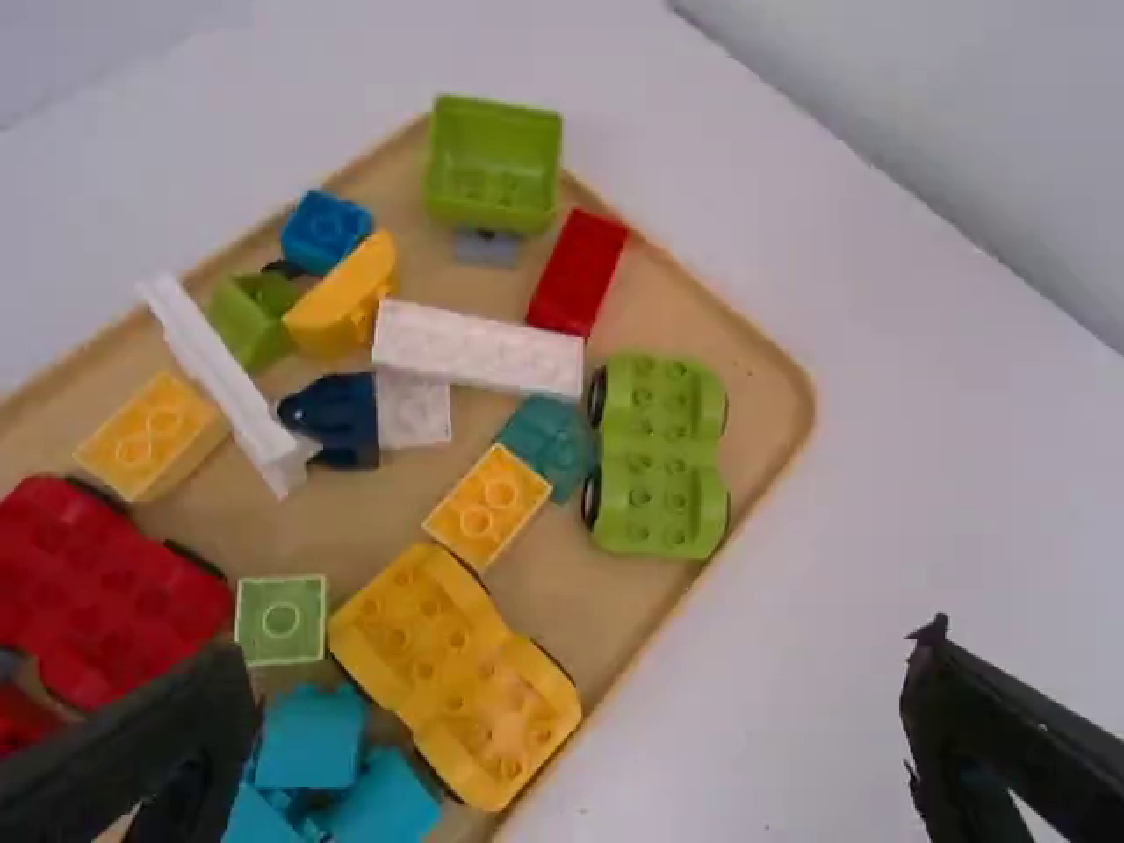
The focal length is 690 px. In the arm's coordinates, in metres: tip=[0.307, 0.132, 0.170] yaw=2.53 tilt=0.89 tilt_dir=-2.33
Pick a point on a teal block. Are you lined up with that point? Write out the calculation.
Teal block: pixel (547, 443)
Where the gripper would land, going straight down: (497, 714)
Offset right in the image ≈ 0.019 m
Offset up in the image ≈ 0.114 m
Image right, in the arm's axes = (cos(yaw), sin(yaw)) = (cos(2.53), sin(2.53)) = (-0.819, 0.574)
Image up, in the arm's axes = (-sin(yaw), cos(yaw)) = (-0.574, -0.819)
Move = offset right × image right + offset up × image up = 0.019 × (-0.819, 0.574) + 0.114 × (-0.574, -0.819) = (-0.081, -0.082) m
New position = tip + move = (0.307, 0.132) + (-0.081, -0.082) = (0.226, 0.050) m
Distance to move = √((-0.081)² + (-0.082)²) = 0.115 m
Lined up (within 0.02 m)? 0.115 ≥ 0.02, so no
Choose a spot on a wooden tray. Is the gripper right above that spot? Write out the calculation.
Wooden tray: pixel (773, 408)
Where the gripper would land, going straight down: (497, 714)
Offset right in the image ≈ 0.136 m
Offset up in the image ≈ 0.146 m
Image right, in the arm's axes = (cos(yaw), sin(yaw)) = (cos(2.53), sin(2.53)) = (-0.819, 0.574)
Image up, in the arm's axes = (-sin(yaw), cos(yaw)) = (-0.574, -0.819)
Move = offset right × image right + offset up × image up = 0.136 × (-0.819, 0.574) + 0.146 × (-0.574, -0.819) = (-0.195, -0.042) m
New position = tip + move = (0.307, 0.132) + (-0.195, -0.042) = (0.112, 0.090) m
Distance to move = √((-0.195)² + (-0.042)²) = 0.199 m
Lined up (within 0.02 m)? 0.199 ≥ 0.02, so no
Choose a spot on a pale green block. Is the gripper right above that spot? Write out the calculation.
Pale green block: pixel (281, 619)
Where the gripper would land, going straight down: (497, 714)
Offset right in the image ≈ -0.083 m
Offset up in the image ≈ 0.033 m
Image right, in the arm's axes = (cos(yaw), sin(yaw)) = (cos(2.53), sin(2.53)) = (-0.819, 0.574)
Image up, in the arm's axes = (-sin(yaw), cos(yaw)) = (-0.574, -0.819)
Move = offset right × image right + offset up × image up = -0.083 × (-0.819, 0.574) + 0.033 × (-0.574, -0.819) = (0.049, -0.075) m
New position = tip + move = (0.307, 0.132) + (0.049, -0.075) = (0.356, 0.057) m
Distance to move = √(0.049² + (-0.075)²) = 0.090 m
Lined up (within 0.02 m)? 0.090 ≥ 0.02, so no
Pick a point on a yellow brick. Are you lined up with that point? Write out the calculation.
Yellow brick: pixel (487, 506)
Where the gripper would land, going straight down: (497, 714)
Offset right in the image ≈ -0.008 m
Offset up in the image ≈ 0.081 m
Image right, in the arm's axes = (cos(yaw), sin(yaw)) = (cos(2.53), sin(2.53)) = (-0.819, 0.574)
Image up, in the arm's axes = (-sin(yaw), cos(yaw)) = (-0.574, -0.819)
Move = offset right × image right + offset up × image up = -0.008 × (-0.819, 0.574) + 0.081 × (-0.574, -0.819) = (-0.040, -0.071) m
New position = tip + move = (0.307, 0.132) + (-0.040, -0.071) = (0.267, 0.061) m
Distance to move = √((-0.040)² + (-0.071)²) = 0.081 m
Lined up (within 0.02 m)? 0.081 ≥ 0.02, so no
